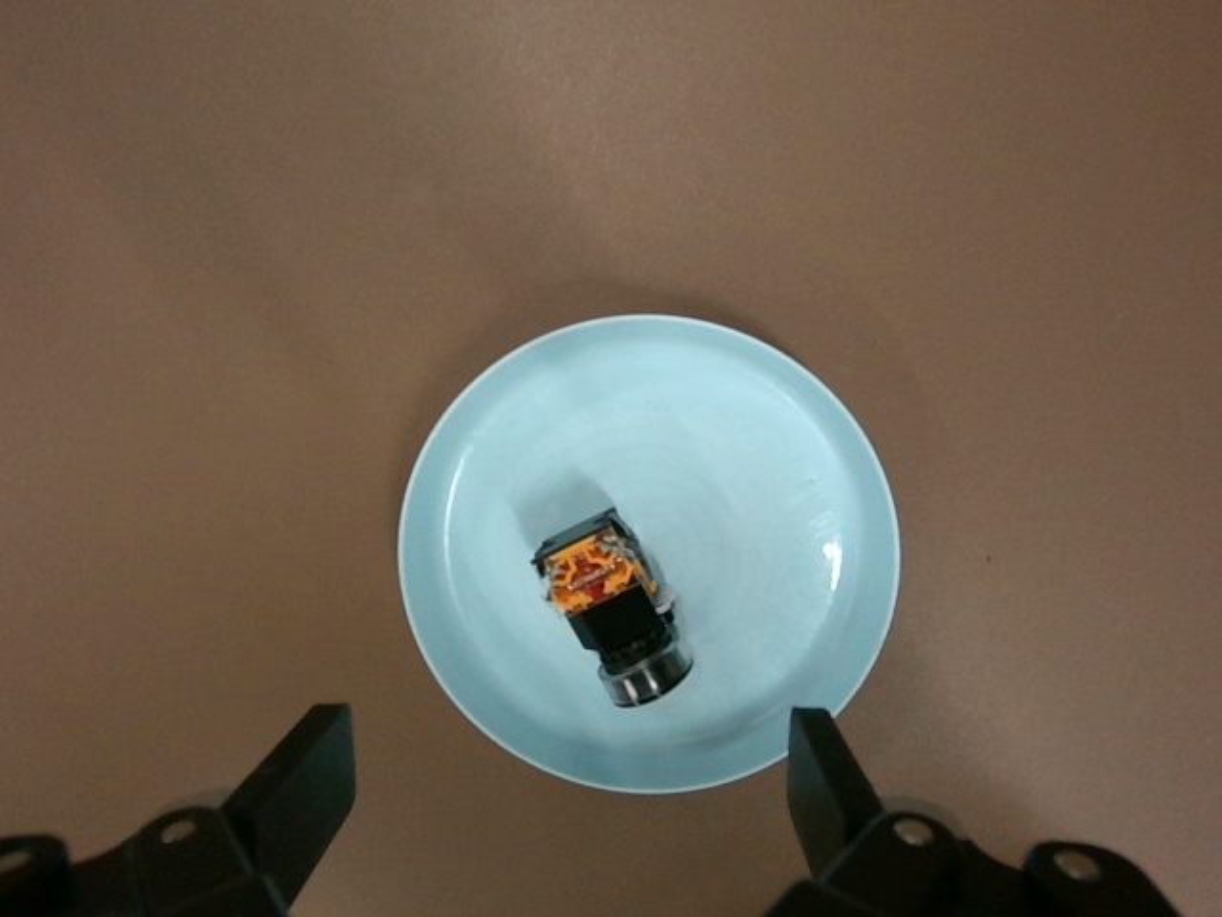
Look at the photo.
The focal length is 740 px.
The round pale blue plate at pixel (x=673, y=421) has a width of 18.4 centimeters.
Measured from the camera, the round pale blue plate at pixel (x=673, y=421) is 27.9 centimeters away.
